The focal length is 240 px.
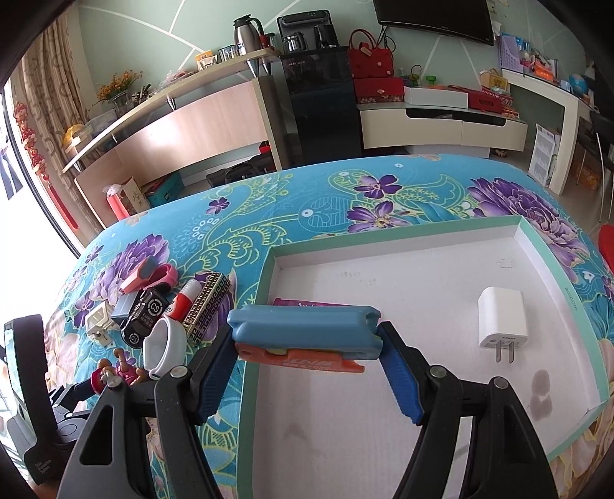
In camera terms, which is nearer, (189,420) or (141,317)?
(189,420)

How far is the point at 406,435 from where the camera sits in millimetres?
114

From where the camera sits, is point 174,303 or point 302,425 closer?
point 302,425

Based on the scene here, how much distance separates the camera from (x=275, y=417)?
142 mm

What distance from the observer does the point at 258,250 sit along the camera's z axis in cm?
27.1

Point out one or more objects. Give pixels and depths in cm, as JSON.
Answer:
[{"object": "blue-and-orange block", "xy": [305, 336], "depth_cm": 9.1}, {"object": "white tray", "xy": [422, 238], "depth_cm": 21.0}, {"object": "white charger", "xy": [499, 321], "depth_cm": 12.3}]

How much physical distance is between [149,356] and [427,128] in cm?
146.5

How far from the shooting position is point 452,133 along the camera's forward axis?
1.03m

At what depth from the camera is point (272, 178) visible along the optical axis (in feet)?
1.23

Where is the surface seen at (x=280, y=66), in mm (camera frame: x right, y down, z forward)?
(-145, -1116, 974)

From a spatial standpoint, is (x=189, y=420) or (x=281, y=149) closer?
(x=189, y=420)

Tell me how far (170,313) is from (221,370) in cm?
16.8

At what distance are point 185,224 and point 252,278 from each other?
7.55 inches

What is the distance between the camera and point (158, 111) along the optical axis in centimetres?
115.7

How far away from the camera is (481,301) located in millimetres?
148

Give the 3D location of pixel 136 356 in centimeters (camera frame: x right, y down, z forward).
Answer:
(-18.6, 10.2, 19.5)

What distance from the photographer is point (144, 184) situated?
1379 millimetres

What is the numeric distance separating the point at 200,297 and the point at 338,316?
0.17 meters
